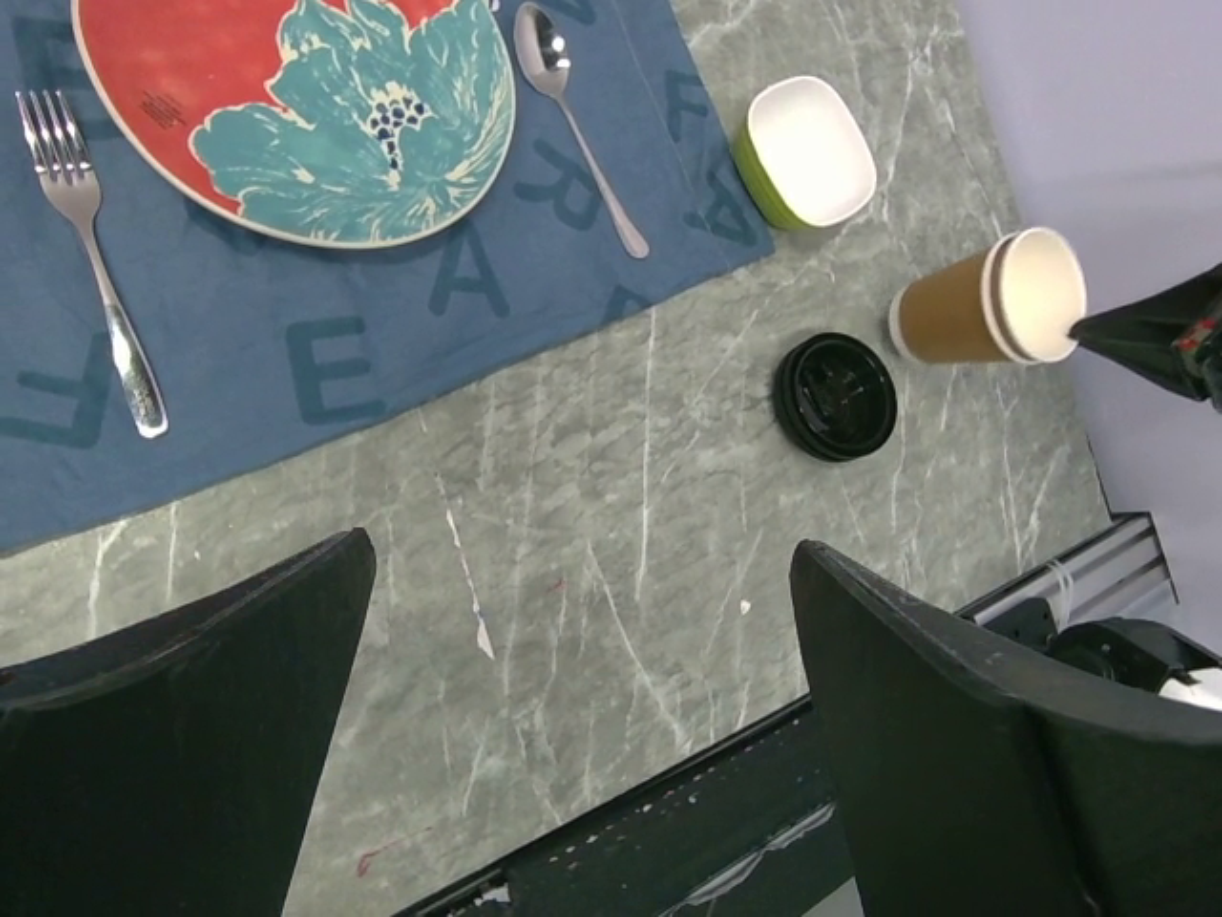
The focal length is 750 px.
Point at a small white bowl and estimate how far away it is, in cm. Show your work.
Pixel: (808, 142)
Opposite edges: (779, 84), (846, 219)
Apparent size = √((846 - 779)² + (219 - 84)²) = 151 px
True size ≈ 10.4 cm
Depth = focal length · true size / apparent size = 750 · 10.4 / 151 = 51.7 cm
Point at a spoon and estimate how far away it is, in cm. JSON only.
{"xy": [545, 62], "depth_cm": 46.9}
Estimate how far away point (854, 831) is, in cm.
11.2
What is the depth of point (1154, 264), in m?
0.655
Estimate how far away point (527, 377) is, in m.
0.451
